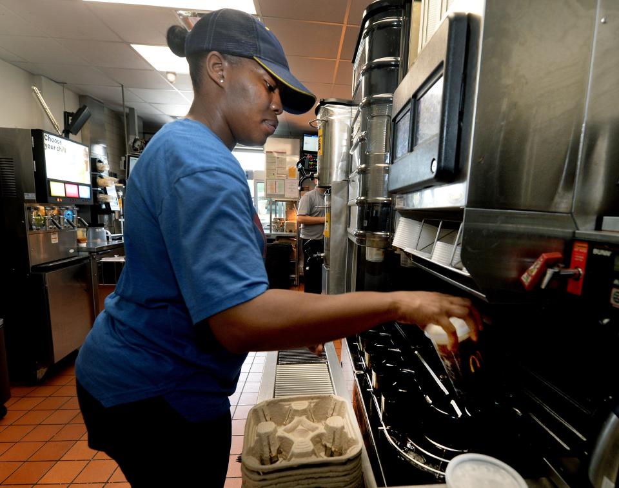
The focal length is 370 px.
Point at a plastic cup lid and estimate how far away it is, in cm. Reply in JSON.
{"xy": [442, 334], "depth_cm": 68.2}
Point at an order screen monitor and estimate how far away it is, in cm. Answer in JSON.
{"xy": [60, 169], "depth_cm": 236.1}
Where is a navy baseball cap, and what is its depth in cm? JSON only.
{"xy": [251, 47], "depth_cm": 68.6}
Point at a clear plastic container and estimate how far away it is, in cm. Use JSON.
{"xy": [460, 358], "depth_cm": 83.0}
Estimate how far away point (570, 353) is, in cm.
70.2
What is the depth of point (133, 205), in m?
0.649
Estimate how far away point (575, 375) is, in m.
0.688
